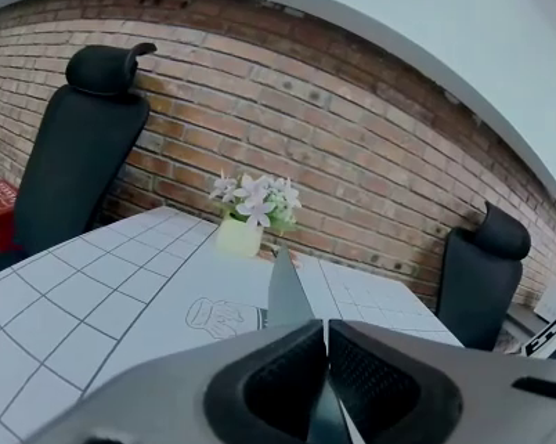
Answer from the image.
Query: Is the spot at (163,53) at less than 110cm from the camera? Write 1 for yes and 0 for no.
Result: 1
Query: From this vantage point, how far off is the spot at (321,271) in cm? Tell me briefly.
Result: Depth: 53.4cm.
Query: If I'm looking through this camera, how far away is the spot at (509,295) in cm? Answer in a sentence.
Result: That's 54.5cm.
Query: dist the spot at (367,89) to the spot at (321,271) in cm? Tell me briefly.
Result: roughly 58.0cm
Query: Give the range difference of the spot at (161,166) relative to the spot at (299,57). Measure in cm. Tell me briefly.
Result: Roughly 9.4cm farther from the camera.
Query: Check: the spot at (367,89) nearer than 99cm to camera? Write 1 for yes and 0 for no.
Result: 1
